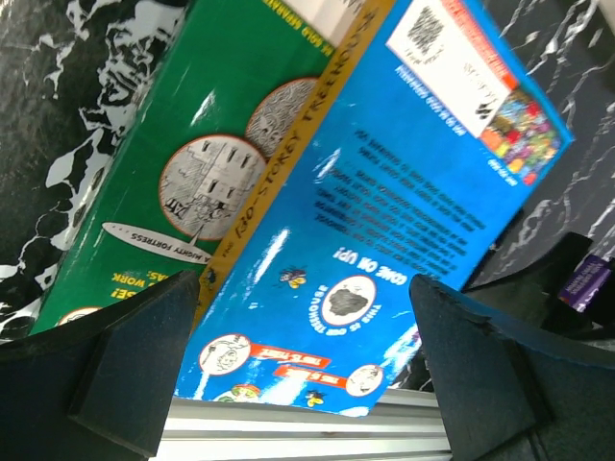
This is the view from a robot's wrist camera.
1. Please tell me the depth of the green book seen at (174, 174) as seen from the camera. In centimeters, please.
Estimated at 13.7 centimeters.
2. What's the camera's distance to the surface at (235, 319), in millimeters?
It's about 155 millimeters away.
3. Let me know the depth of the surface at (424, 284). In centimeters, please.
The camera is 13.7 centimeters from the surface at (424, 284).
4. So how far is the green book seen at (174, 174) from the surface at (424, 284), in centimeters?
Looks like 10.0 centimeters.
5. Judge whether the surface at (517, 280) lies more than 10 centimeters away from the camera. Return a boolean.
true
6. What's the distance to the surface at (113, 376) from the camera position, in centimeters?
Its depth is about 8.6 centimeters.
